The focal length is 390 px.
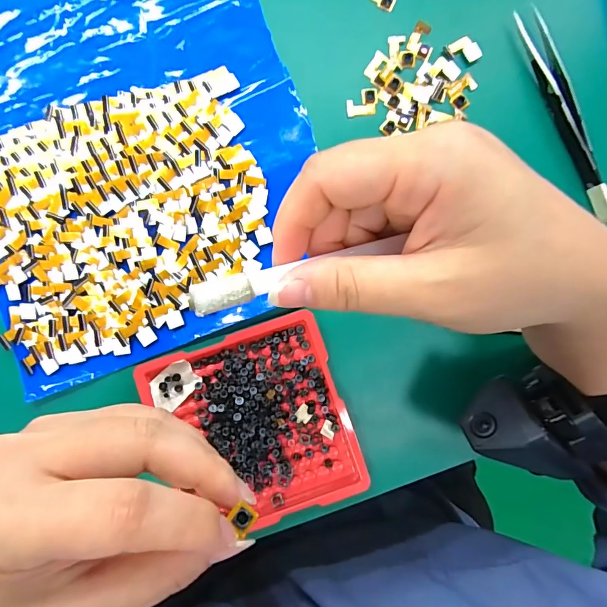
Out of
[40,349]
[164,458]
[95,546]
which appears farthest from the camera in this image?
[40,349]

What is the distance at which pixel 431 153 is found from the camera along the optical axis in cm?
11.6

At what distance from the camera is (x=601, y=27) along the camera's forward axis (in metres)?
0.257

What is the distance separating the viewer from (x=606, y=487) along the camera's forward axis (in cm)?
21.5

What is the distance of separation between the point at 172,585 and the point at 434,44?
0.289 metres

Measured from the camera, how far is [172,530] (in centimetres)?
10.5

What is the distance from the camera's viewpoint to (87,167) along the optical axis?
21.3cm

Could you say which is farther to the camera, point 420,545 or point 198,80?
point 420,545

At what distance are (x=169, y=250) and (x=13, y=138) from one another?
10.7 centimetres

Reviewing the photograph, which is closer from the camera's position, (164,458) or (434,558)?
(164,458)

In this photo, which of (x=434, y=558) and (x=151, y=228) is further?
(x=434, y=558)

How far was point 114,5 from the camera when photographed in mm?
224

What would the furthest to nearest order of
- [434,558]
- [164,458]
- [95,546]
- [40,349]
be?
[434,558]
[40,349]
[164,458]
[95,546]

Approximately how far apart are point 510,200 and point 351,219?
58 mm

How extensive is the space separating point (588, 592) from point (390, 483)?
0.097 metres

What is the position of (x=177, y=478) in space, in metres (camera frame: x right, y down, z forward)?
(-0.042, 0.058, 0.127)

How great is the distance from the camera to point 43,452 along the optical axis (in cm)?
11.8

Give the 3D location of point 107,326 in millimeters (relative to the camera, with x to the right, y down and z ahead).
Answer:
(-105, 13, 205)

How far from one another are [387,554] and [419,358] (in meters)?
0.135

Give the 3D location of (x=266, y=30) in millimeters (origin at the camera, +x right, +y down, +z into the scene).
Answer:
(-22, -156, 229)

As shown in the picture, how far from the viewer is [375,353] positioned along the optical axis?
8.85 inches

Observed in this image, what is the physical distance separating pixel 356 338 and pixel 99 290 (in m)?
0.145

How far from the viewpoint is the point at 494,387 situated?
0.589ft
